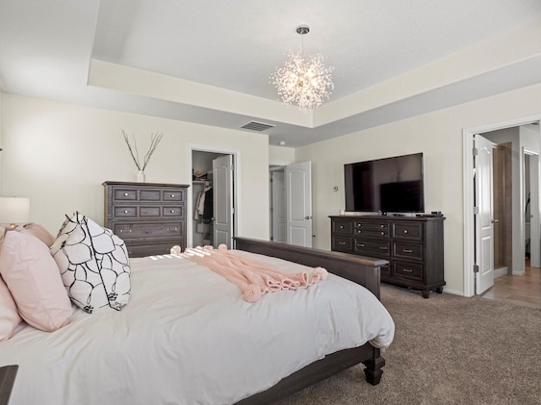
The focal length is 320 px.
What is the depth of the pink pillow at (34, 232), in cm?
216.8
